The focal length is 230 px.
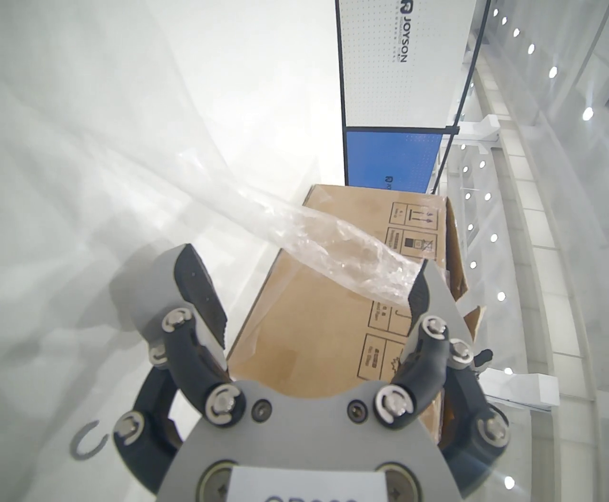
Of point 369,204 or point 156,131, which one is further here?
point 369,204

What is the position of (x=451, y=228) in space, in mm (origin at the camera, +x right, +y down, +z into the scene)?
(147, -23, 235)

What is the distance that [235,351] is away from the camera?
7.92 inches

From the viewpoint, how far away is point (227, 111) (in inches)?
5.61

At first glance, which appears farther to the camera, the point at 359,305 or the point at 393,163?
the point at 393,163

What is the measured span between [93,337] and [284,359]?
0.13m

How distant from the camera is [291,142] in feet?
0.76

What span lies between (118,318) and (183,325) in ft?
0.17

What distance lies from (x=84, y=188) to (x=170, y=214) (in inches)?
1.55

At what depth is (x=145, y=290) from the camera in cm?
8.5

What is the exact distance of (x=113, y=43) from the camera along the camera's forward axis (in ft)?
0.26

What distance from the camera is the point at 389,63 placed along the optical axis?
174.8 cm

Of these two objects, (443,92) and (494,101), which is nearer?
(443,92)

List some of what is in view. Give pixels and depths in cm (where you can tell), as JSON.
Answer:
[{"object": "crumpled clear plastic strip", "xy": [332, 243]}, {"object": "small metal C-shaped ring", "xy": [86, 440]}, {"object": "box", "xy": [309, 323], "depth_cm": 20.4}]

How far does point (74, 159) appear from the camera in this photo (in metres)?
0.08

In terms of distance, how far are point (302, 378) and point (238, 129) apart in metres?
0.19

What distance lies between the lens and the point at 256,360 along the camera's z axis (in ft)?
0.63

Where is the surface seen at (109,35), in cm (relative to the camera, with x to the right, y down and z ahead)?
(-7.7, -8.2, 7.6)
